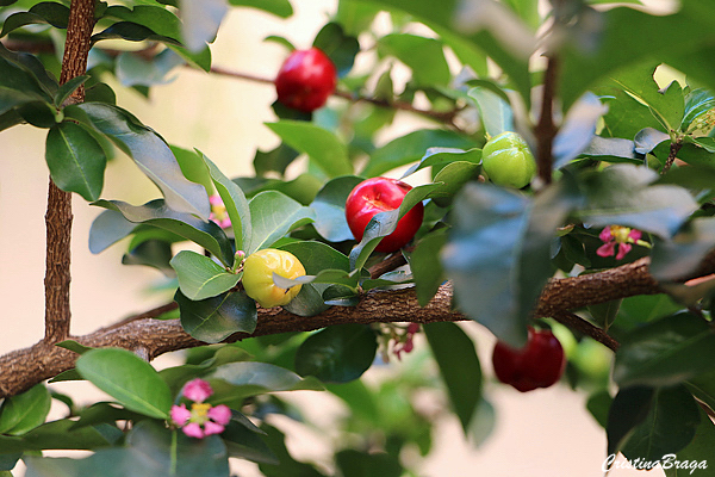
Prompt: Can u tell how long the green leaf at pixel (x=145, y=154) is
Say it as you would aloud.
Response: five centimetres

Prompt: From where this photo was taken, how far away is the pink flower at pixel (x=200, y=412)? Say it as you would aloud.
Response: twenty-two centimetres

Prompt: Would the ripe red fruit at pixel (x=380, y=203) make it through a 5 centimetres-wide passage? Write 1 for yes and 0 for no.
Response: 1

